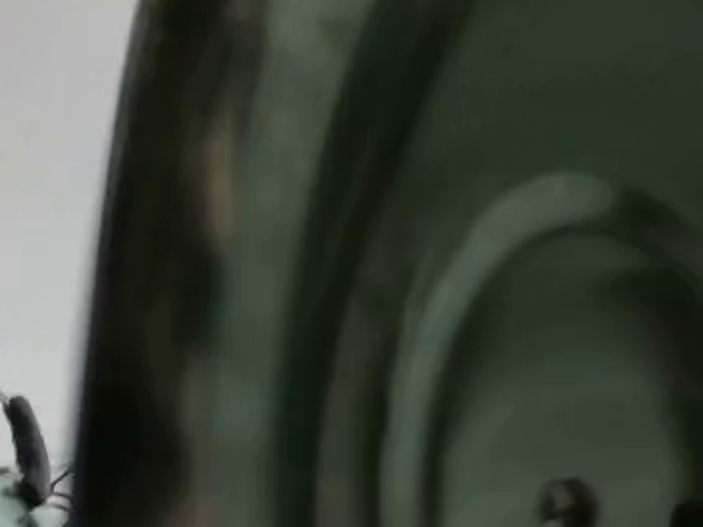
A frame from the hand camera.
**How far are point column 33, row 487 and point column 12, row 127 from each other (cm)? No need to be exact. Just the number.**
21

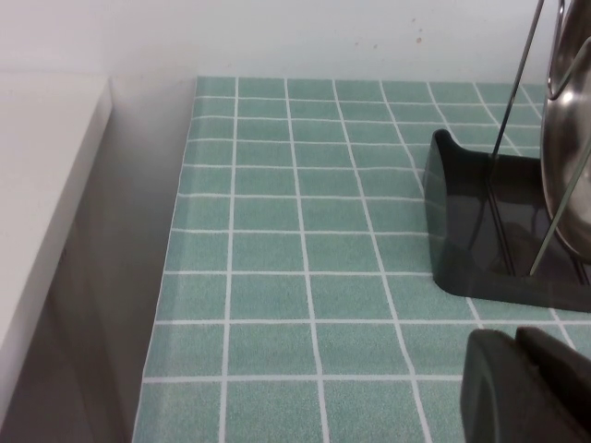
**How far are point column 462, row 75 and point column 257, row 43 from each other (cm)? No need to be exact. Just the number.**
22

